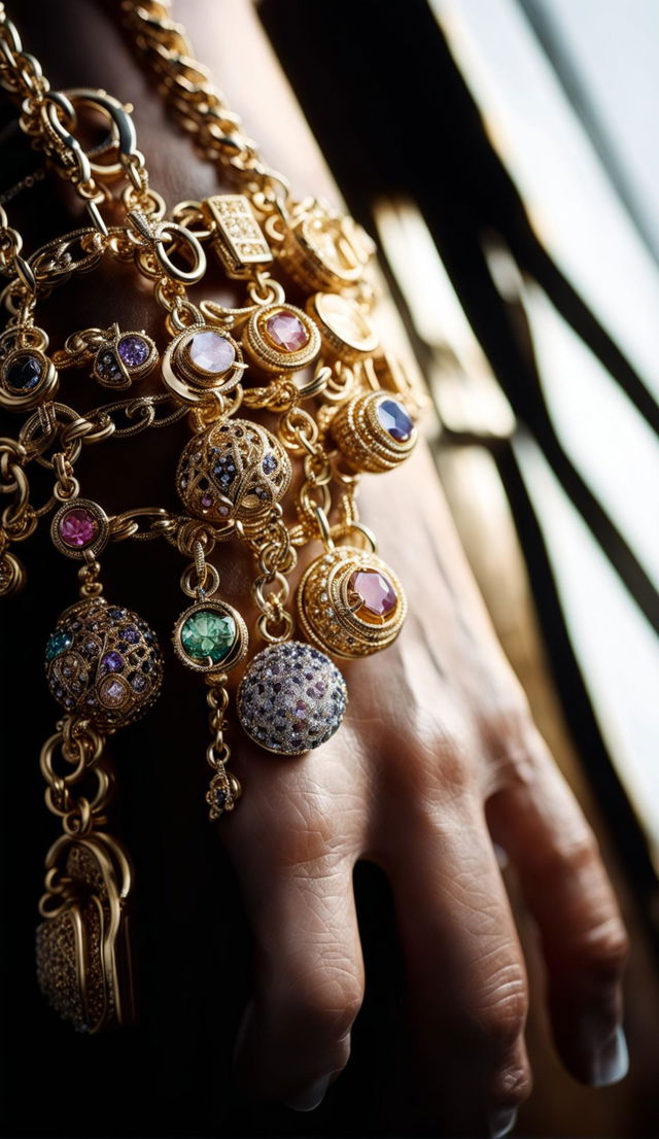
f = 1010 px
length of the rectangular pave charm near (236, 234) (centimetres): 1.4
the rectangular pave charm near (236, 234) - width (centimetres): 0.8
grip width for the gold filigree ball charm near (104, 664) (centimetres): 2.0
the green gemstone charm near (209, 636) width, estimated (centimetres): 1.1
